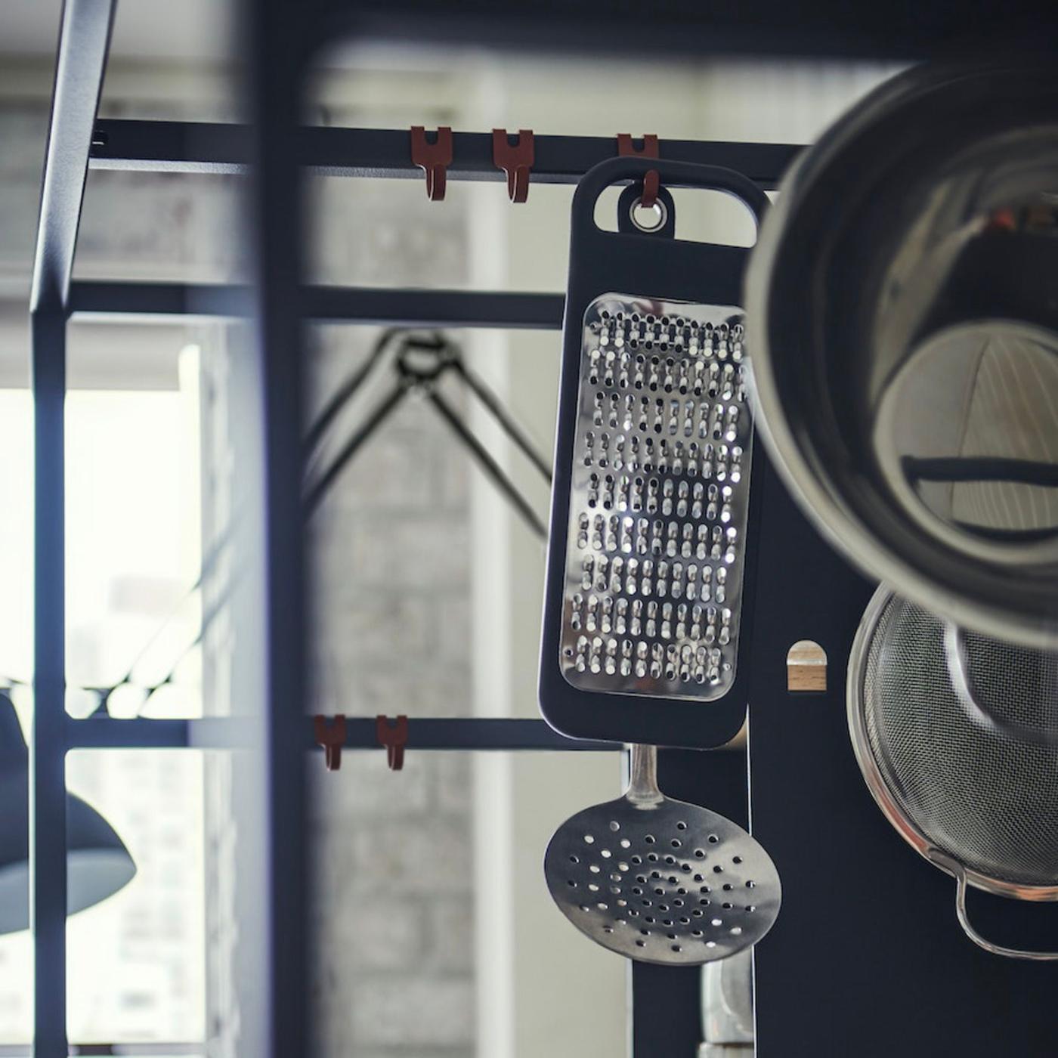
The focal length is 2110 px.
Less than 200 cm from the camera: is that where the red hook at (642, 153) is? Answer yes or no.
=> yes
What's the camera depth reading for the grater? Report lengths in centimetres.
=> 95.4
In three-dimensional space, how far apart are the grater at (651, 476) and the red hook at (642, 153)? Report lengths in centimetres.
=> 18.1
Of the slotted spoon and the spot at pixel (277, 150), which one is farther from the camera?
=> slotted spoon
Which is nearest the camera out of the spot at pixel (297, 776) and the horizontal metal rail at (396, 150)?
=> spot at pixel (297, 776)
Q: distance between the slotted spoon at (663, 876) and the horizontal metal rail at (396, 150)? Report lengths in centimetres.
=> 37.0
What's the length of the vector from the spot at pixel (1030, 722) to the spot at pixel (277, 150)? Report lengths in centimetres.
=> 63.1
